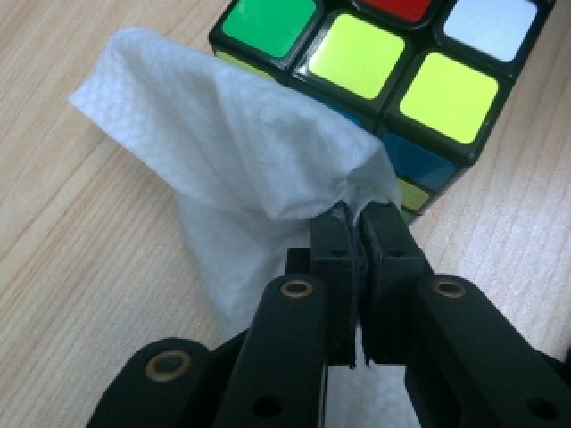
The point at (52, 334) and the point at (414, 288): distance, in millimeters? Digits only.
114

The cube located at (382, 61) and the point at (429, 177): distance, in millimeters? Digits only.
24

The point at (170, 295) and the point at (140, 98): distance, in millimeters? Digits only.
58

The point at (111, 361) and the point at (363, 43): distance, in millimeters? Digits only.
112

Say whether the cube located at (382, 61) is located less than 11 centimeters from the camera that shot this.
yes

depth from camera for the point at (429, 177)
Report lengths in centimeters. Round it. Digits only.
8

